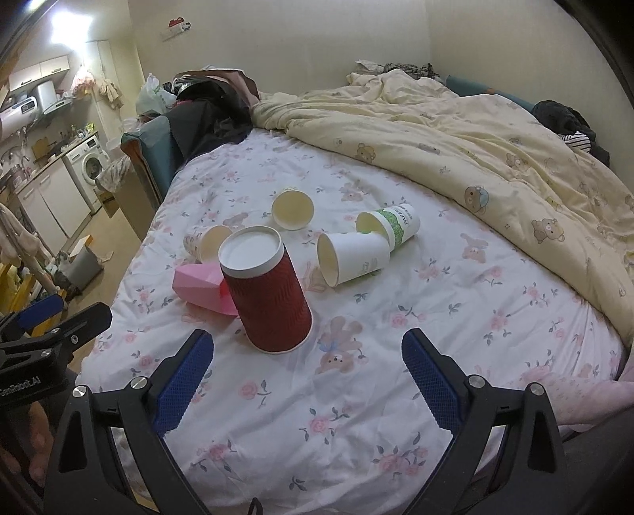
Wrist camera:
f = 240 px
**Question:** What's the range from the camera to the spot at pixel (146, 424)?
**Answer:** ~1.9 in.

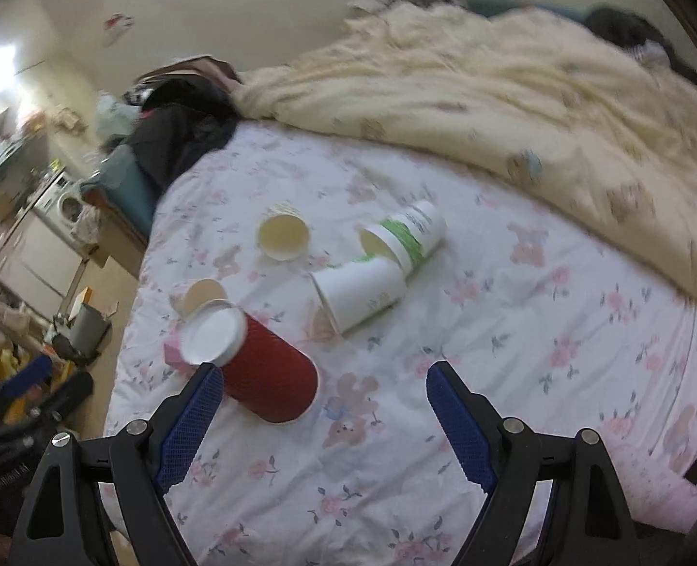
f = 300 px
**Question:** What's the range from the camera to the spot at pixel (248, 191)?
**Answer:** ~21.9 in.

